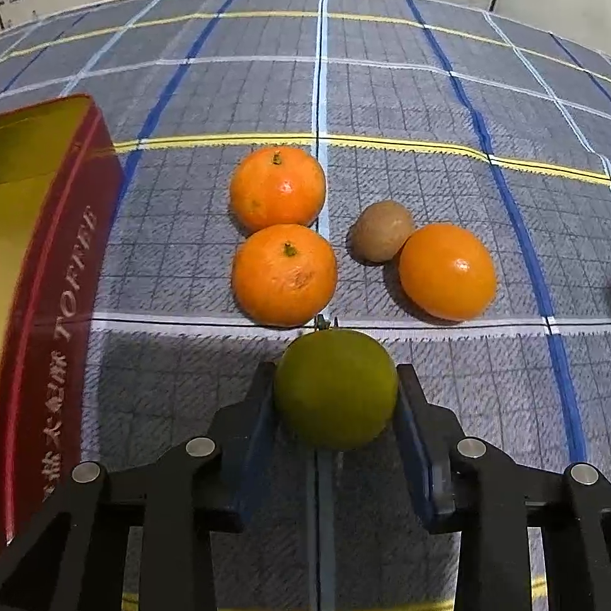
Which way, up or down in the image, would the green citrus fruit at [336, 388] have to slide to end up at the brown kiwi?
up
The green citrus fruit at [336, 388] narrower than 6 cm? Write 1 for yes and 0 for no.
1
Judging by depth from the camera, is the green citrus fruit at [336, 388] closer or farther than the brown kiwi?
closer
